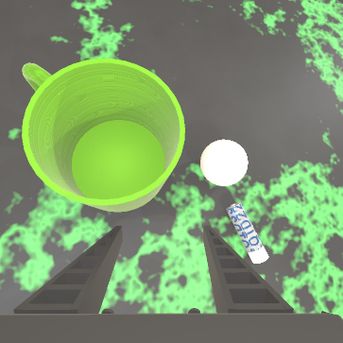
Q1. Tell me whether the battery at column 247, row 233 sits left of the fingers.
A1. No.

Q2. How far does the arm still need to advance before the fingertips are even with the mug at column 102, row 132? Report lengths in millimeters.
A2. Still 46 millimeters.

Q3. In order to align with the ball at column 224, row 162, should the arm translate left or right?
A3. Right, as far as I can tell.

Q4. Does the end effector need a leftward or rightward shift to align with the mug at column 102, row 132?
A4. That's left.

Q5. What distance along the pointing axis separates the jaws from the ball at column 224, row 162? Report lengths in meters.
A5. Something like 0.013 meters.

